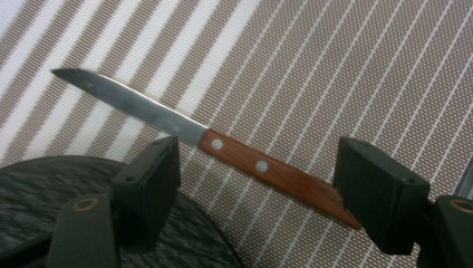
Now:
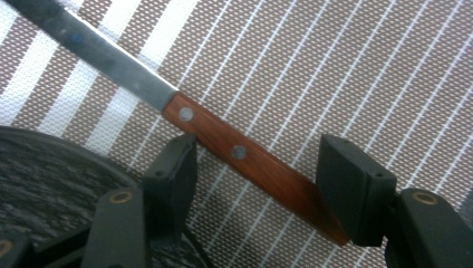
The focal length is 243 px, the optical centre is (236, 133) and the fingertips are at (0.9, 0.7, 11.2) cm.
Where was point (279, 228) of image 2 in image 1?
[298, 226]
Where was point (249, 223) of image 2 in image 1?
[271, 226]
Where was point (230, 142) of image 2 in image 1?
[254, 159]
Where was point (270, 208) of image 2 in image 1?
[291, 208]
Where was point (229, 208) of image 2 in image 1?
[254, 213]
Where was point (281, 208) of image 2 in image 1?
[300, 207]
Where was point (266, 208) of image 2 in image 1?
[285, 210]
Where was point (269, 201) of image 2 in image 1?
[289, 202]
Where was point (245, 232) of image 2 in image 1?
[268, 234]
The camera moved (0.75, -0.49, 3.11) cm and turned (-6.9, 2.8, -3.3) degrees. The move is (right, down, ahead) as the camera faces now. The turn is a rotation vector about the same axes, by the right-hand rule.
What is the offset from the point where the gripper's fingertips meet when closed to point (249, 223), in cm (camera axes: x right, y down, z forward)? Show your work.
Same point in image 1: (271, 226)
Lens distortion: small
Without the rotation = (271, 226) rotated by (6.9, -2.8, 3.3) degrees = (254, 195)
Disparity in y = 195 - 223 = -28 px
Pixels from centre = 195 - 133 = 62 px
Depth = (focal length * move down - pixels from centre * move ahead) / disparity = (243 * (-0.49) - 62 * 3.11) / (-28) = (-119.07 - 192.82) / (-28) = -311.89 / (-28) = 11.1 cm
Right of the camera = (x - centre x) * depth / focal length = (249 - 236) * 11.1 / 243 = 0.6 cm
Down from the camera = (y - centre y) * depth / focal length = (223 - 133) * 11.1 / 243 = 4.1 cm
Offset = (right, down, depth) - fingertips = (0.6, 4.1, 11.1) - (0.9, 0.7, 11.2) = (-0.3, 3.4, -0.1) cm
Is that point where the fingertips would close? no
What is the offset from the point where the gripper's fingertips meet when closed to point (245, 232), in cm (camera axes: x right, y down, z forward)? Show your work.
Same point in image 1: (268, 234)
Lens distortion: small
Without the rotation = (268, 234) rotated by (6.9, -2.8, 3.3) degrees = (250, 202)
Disparity in y = 202 - 232 = -30 px
Pixels from centre = 202 - 133 = 69 px
Depth = (focal length * move down - pixels from centre * move ahead) / disparity = (243 * (-0.49) - 69 * 3.11) / (-30) = (-119.07 - 214.59) / (-30) = -333.66 / (-30) = 11.1 cm
Right of the camera = (x - centre x) * depth / focal length = (245 - 236) * 11.1 / 243 = 0.4 cm
Down from the camera = (y - centre y) * depth / focal length = (232 - 133) * 11.1 / 243 = 4.5 cm
Offset = (right, down, depth) - fingertips = (0.4, 4.5, 11.1) - (0.9, 0.7, 11.2) = (-0.5, 3.8, -0.1) cm
Is that point where the fingertips would close? no
